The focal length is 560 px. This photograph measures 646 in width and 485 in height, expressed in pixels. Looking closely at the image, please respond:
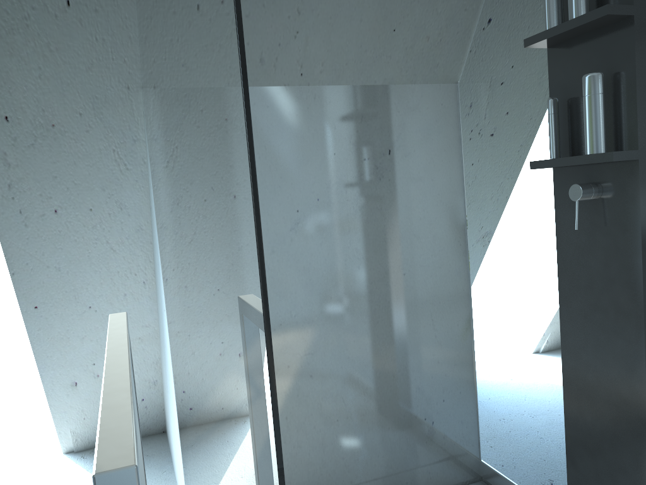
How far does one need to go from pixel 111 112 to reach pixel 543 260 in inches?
49.9

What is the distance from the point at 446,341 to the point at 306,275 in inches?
21.9

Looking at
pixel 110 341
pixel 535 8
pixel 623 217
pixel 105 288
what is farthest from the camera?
pixel 105 288

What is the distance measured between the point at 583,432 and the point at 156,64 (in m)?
1.31

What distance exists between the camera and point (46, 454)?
245cm

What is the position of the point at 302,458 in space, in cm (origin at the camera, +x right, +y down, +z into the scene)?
(-6, 67, 174)

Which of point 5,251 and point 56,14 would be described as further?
point 5,251

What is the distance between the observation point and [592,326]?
1347 millimetres

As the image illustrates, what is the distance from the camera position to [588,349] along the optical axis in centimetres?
137

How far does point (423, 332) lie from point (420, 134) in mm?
654

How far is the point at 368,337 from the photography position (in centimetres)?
180

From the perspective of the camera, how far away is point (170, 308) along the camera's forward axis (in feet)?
4.59

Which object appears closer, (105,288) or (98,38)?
(98,38)

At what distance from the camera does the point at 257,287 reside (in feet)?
1.38

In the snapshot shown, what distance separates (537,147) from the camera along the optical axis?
1.54 meters

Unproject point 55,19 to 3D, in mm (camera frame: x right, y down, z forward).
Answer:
(-646, -536, 1349)

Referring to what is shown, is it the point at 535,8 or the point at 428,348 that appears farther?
the point at 428,348

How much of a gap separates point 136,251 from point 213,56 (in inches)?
58.8

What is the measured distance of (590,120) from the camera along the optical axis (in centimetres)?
123

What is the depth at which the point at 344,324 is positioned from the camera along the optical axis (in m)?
1.77

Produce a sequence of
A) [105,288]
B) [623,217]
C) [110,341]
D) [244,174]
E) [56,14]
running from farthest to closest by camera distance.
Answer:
[105,288] > [56,14] > [623,217] > [110,341] > [244,174]

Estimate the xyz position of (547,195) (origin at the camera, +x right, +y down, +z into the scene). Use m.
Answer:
(0.61, -0.13, 1.53)

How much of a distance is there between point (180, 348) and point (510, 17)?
126 centimetres
